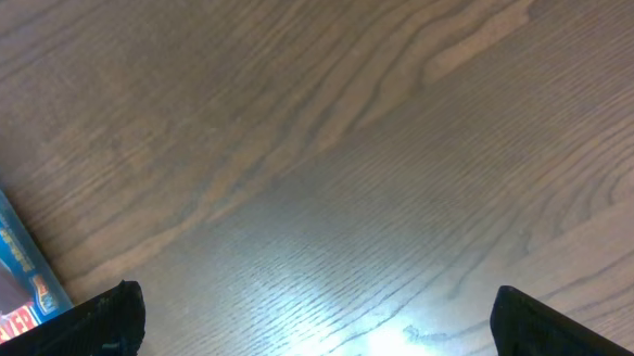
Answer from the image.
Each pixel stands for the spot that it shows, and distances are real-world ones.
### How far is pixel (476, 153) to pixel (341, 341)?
21.0cm

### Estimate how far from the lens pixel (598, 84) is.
29.7cm

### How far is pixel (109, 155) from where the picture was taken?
30.3cm

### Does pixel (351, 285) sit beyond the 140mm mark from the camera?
yep

